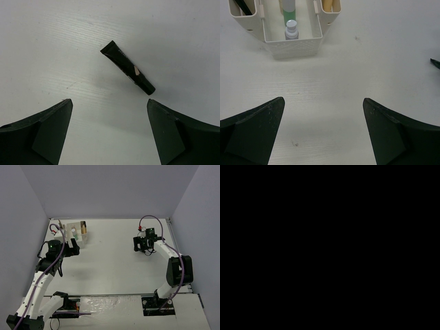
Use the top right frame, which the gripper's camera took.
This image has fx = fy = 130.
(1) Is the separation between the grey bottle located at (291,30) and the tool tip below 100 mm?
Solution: no
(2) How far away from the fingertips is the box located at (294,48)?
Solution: around 203 mm
